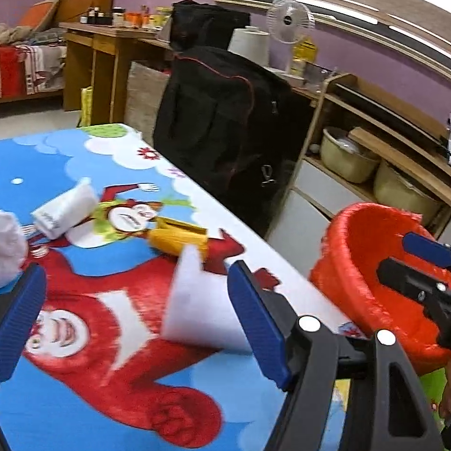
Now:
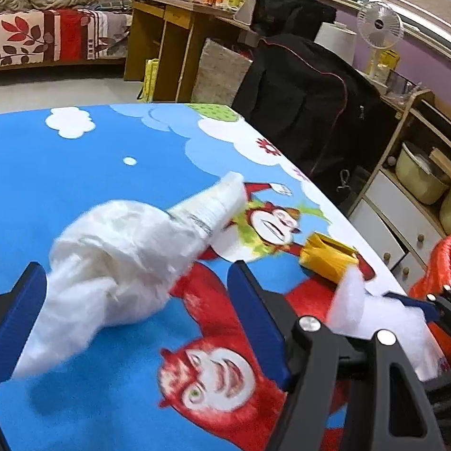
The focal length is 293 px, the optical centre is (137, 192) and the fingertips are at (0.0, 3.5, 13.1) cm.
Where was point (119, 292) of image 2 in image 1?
out of view
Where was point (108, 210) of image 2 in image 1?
out of view
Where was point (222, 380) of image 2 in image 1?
[58, 333]
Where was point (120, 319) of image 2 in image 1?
out of view
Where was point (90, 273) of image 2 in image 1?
out of view
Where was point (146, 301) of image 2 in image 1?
out of view
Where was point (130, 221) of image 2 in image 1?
out of view
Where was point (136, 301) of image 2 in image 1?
out of view
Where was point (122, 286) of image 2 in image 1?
out of view
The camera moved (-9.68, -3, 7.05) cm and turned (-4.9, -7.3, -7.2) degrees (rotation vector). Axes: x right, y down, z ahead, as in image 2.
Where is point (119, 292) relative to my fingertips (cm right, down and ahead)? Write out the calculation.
Match in image 1: out of view, so can't triangulate
Depth ≈ 14.0 cm
Right of the camera ≈ -0.9 cm
Down from the camera ≈ 5.0 cm
Offset = (right, down, depth) - fingertips = (-0.9, 5.0, 14.0) - (0.0, 3.5, 13.1) = (-0.9, 1.5, 0.9) cm
Between the fingers? maybe
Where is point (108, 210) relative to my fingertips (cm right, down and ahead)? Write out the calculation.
Match in image 1: out of view, so can't triangulate
Depth ≈ 15.6 cm
Right of the camera = (x - centre x) · depth / focal length = (108 - 137) · 15.6 / 293 = -1.5 cm
Down from the camera = (y - centre y) · depth / focal length = (210 - 192) · 15.6 / 293 = 1.0 cm
Offset = (right, down, depth) - fingertips = (-1.5, 1.0, 15.6) - (0.0, 3.5, 13.1) = (-1.5, -2.5, 2.5) cm
Between the fingers? no
